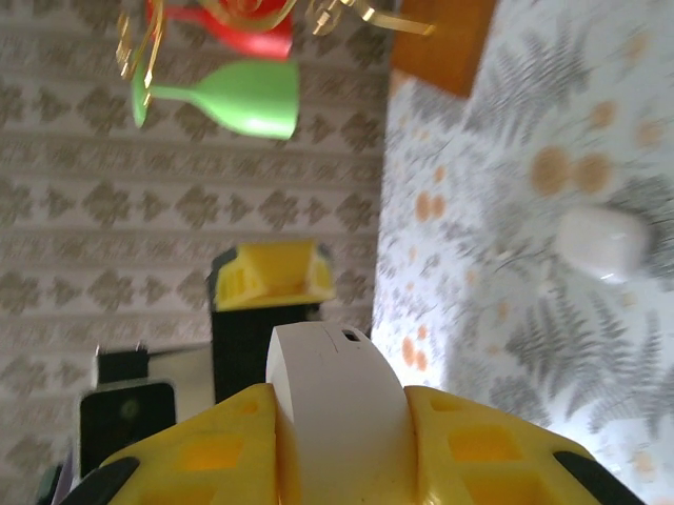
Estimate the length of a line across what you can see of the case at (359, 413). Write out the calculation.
Actual span: about 2.5 cm
Opposite edges: (280, 423), (408, 407)
Apparent span = sqrt((408 - 280)^2 + (423 - 407)^2) = 129 px
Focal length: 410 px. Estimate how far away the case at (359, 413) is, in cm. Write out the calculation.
Depth = focal length * actual span / apparent span = 410 * 2.5 / 129 = 7.9 cm
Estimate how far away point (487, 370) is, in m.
0.40
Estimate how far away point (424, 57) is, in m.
0.49
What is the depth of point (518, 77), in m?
0.36
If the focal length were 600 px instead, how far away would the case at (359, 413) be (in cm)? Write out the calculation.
Depth = focal length * actual span / apparent span = 600 * 2.5 / 129 = 11.6 cm
